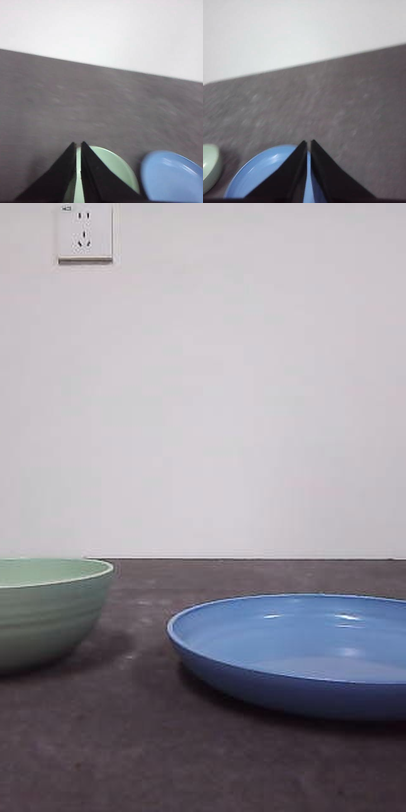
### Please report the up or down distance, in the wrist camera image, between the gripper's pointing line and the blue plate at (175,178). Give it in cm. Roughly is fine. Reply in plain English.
In the wrist camera image, the vertical offset of the blue plate at (175,178) from the gripper's pointing line is 25 cm down.

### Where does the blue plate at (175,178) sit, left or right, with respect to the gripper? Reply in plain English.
Horizontally, the blue plate at (175,178) is offset from the gripper to the right.

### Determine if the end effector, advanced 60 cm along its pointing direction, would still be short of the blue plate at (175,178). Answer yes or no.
No

